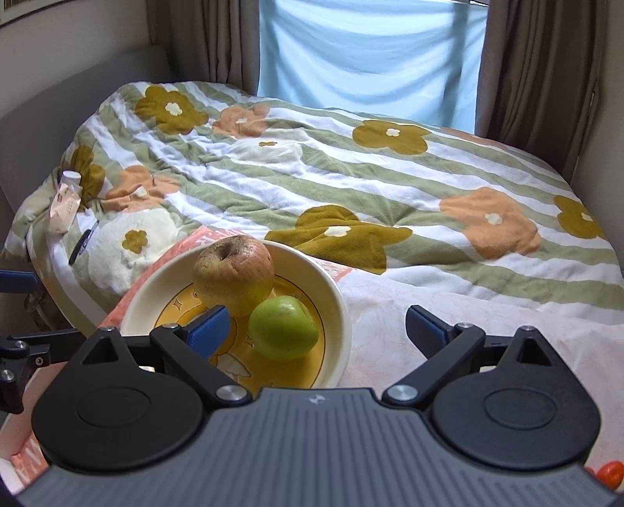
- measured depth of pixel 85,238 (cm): 60
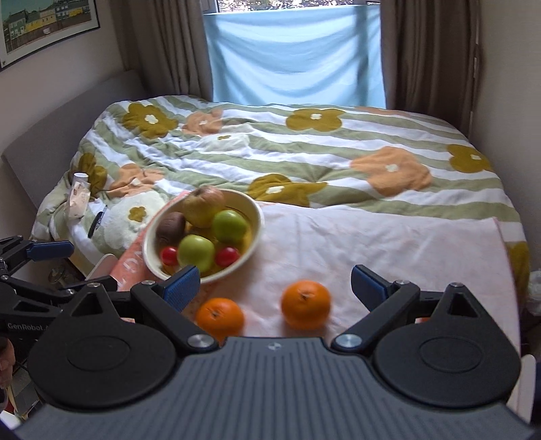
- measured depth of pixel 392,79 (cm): 117
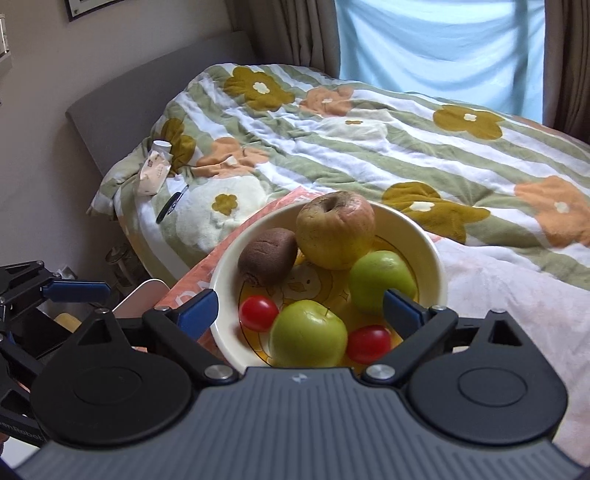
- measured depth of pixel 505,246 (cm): 43
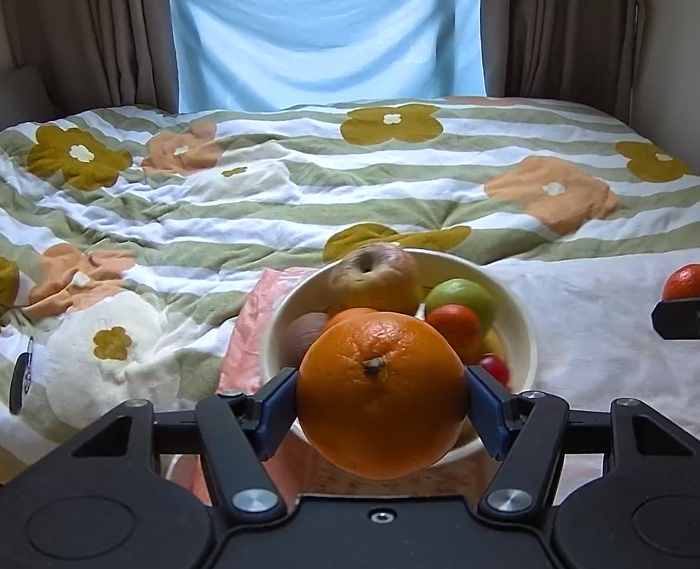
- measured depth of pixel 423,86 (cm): 146
